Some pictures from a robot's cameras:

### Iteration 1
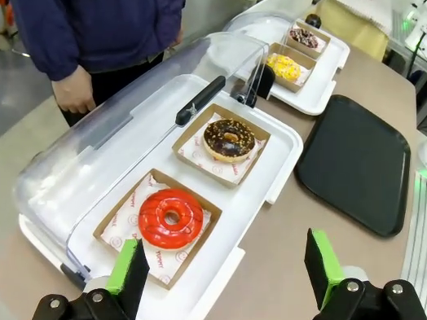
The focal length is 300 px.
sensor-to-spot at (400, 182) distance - 593 mm.
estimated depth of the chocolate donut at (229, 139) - 526 mm.
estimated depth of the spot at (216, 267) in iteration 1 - 403 mm.

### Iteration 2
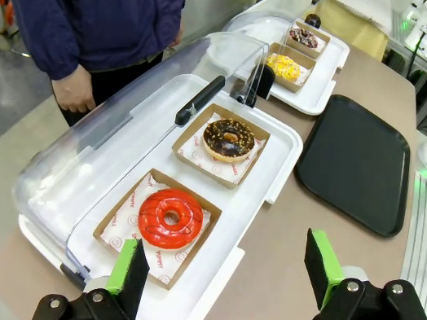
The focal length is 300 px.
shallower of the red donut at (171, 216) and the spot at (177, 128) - The red donut at (171, 216).
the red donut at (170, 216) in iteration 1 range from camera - 430 mm.

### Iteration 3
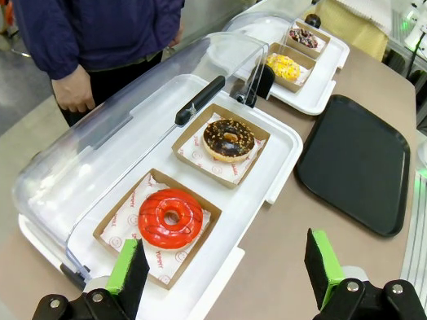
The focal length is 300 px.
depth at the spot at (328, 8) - 1240 mm.
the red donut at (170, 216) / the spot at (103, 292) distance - 330 mm.
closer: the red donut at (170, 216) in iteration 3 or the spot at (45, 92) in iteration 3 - The red donut at (170, 216) in iteration 3.
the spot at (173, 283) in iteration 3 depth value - 380 mm.
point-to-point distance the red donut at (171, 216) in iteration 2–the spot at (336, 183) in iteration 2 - 336 mm.
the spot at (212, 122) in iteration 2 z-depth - 543 mm.
